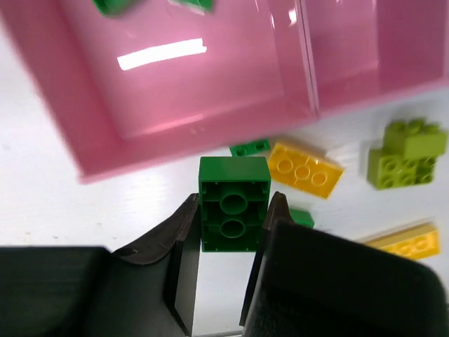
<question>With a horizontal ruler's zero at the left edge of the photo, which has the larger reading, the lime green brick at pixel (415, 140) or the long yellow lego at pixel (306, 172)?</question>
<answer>the lime green brick</answer>
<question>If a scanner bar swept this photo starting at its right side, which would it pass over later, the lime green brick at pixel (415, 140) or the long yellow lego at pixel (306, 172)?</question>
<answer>the long yellow lego</answer>
